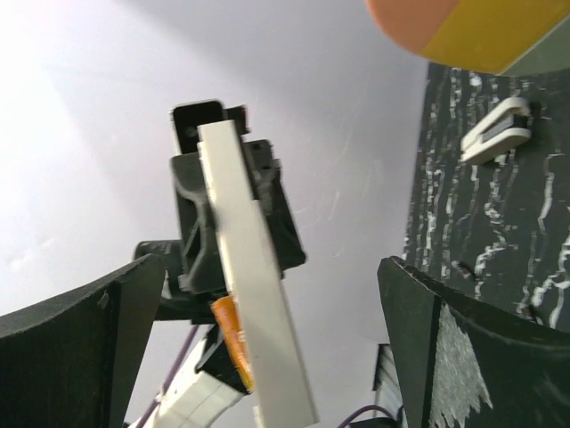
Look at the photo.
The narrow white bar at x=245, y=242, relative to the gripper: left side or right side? Left.
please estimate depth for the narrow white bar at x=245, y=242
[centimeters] 17.5cm.
